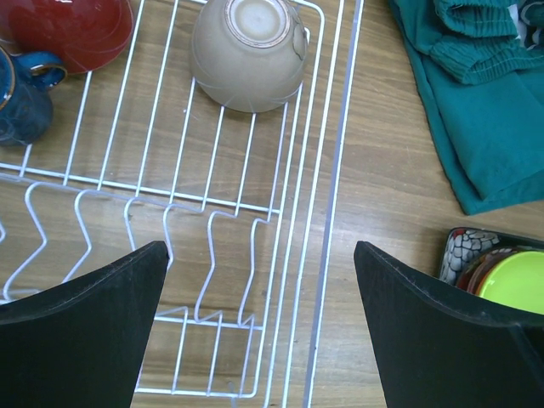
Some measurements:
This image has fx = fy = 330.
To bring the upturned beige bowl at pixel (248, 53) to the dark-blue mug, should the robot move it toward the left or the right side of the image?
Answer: Left.
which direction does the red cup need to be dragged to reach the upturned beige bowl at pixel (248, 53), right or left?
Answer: Right.
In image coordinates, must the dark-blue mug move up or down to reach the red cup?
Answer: Up.
